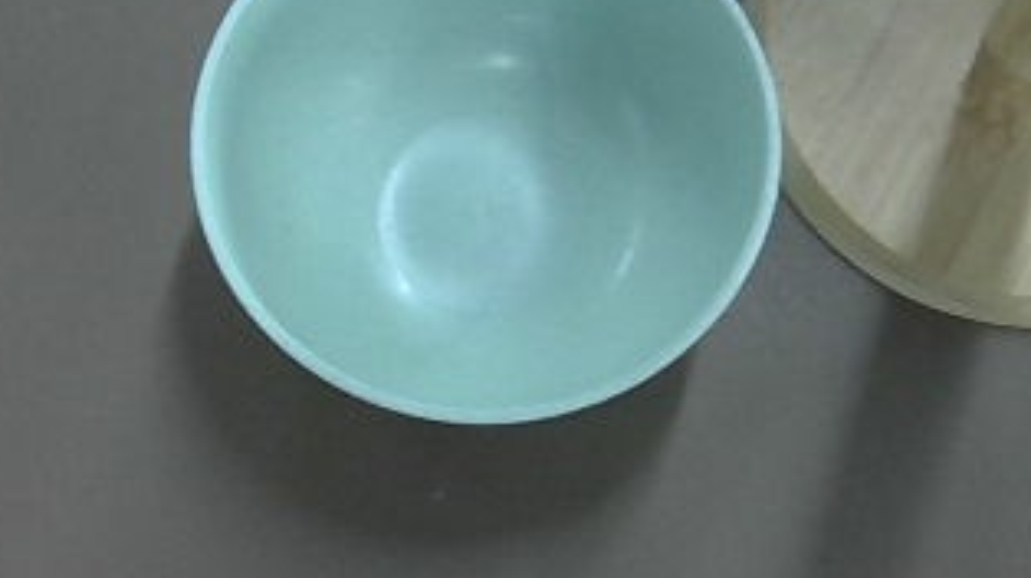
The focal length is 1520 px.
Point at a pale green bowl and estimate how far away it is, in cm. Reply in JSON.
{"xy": [487, 142], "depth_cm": 39.4}
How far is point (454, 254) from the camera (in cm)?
38.8
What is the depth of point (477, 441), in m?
0.388
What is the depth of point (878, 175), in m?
0.393
